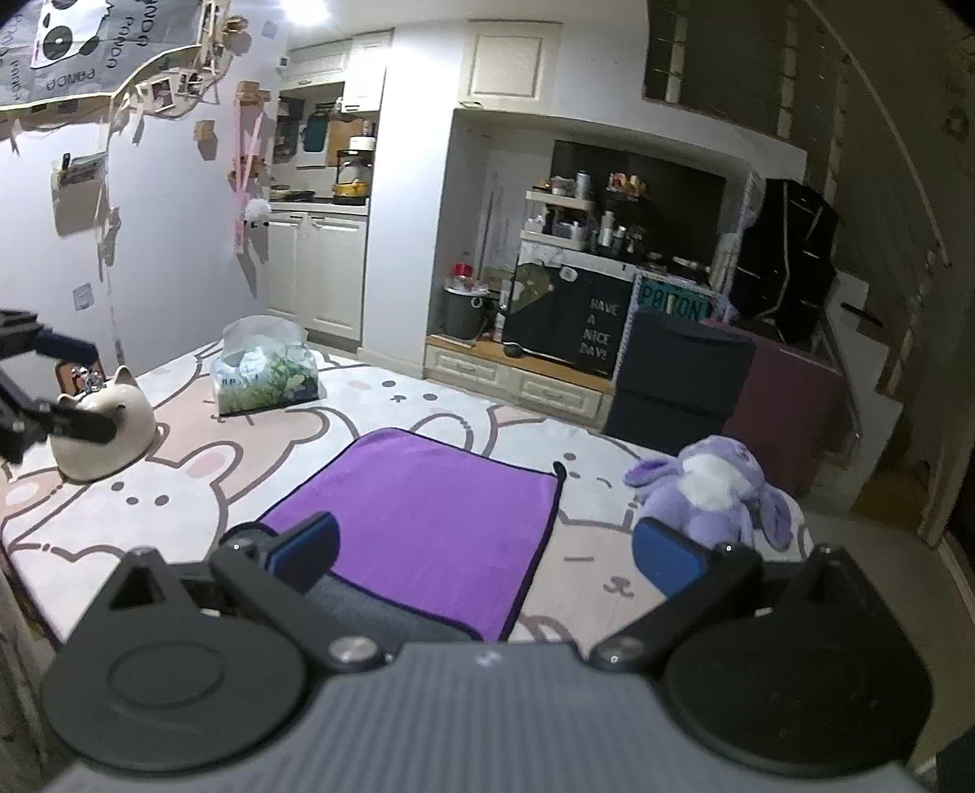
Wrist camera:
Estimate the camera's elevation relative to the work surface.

14.5 in

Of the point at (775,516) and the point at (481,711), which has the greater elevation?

the point at (481,711)

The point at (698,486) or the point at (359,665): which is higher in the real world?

the point at (359,665)

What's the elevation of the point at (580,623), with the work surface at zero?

0.0 in

